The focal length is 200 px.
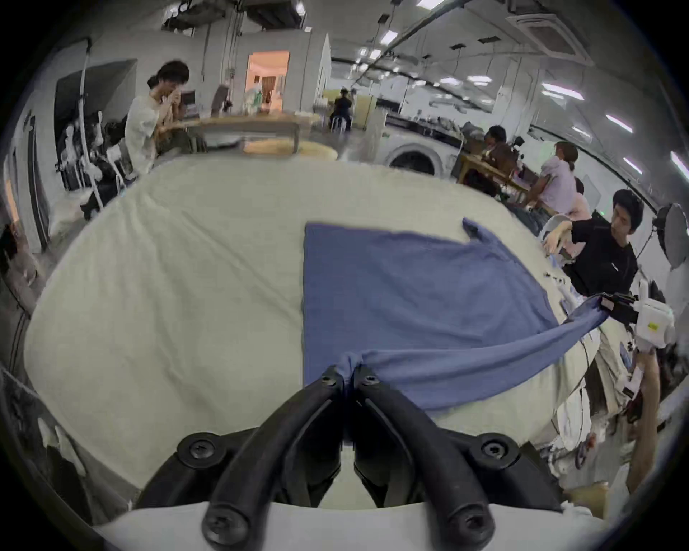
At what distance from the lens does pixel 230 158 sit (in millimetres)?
703

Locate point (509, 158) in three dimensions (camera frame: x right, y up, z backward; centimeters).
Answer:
(127.1, 91.3, -107.1)

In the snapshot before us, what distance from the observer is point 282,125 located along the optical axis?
31.93 inches

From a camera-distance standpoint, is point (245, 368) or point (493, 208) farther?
point (493, 208)

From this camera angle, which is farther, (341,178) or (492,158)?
(492,158)

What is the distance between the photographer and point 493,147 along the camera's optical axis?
1.186 metres

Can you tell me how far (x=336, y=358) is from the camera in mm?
237

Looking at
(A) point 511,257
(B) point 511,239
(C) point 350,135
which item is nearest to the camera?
(A) point 511,257

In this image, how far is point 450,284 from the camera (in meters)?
0.371

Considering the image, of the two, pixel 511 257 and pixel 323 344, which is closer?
pixel 323 344

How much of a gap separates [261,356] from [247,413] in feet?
0.234

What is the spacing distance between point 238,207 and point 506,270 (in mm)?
710

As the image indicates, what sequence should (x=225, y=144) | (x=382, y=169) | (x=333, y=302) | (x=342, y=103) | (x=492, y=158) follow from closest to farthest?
1. (x=333, y=302)
2. (x=382, y=169)
3. (x=492, y=158)
4. (x=225, y=144)
5. (x=342, y=103)

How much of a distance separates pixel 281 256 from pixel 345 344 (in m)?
0.186

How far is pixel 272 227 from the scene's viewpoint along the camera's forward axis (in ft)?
1.292

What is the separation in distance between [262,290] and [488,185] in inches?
99.70

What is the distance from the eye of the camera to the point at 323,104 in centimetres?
433.9

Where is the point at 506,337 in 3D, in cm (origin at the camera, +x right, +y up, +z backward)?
(30.9, -11.7, -30.3)

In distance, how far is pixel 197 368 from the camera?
0.187 meters

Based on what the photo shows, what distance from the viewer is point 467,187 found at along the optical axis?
1.067 m

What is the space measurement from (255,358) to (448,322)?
11.51 inches

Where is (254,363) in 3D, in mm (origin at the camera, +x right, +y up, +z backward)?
(-107, -104, -213)

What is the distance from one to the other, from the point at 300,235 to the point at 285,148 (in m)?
1.451
